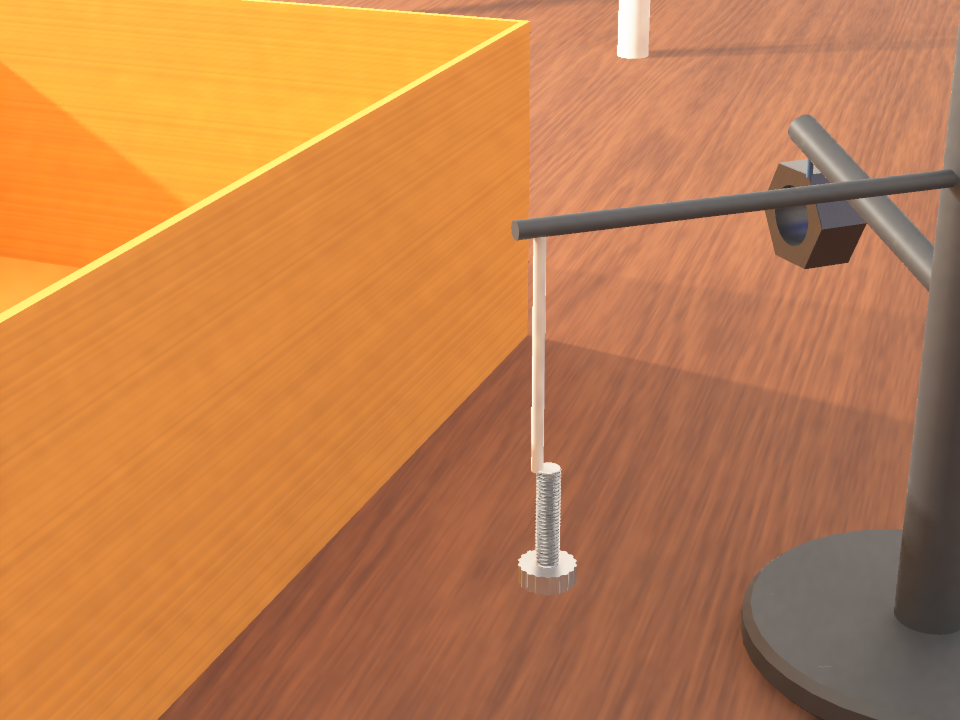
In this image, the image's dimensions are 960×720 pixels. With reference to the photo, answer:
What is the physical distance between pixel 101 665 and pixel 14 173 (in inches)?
20.21

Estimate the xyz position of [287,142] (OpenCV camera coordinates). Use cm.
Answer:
(-10.5, -11.8, 90.5)

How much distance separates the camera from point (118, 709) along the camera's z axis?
55.2 cm

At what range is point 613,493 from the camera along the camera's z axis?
73.1cm

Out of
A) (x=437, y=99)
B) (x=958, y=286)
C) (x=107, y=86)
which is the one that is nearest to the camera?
(x=958, y=286)

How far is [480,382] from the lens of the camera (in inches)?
33.06

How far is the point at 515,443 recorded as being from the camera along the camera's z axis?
0.777 m

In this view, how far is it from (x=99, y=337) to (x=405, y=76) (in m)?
0.389

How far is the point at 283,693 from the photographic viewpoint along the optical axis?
0.592 m

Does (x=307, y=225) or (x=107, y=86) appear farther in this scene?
(x=107, y=86)

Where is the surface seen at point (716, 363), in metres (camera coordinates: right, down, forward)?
(0.123, 0.002, 0.863)

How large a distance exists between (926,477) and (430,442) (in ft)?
0.876

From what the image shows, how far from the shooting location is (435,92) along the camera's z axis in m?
0.731

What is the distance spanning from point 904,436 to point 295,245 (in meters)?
0.322

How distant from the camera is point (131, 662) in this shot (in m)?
0.556

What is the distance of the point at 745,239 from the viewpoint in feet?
3.421

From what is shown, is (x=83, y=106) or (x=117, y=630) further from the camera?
(x=83, y=106)

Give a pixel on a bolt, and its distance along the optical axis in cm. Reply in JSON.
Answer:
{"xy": [547, 557], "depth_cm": 53.3}
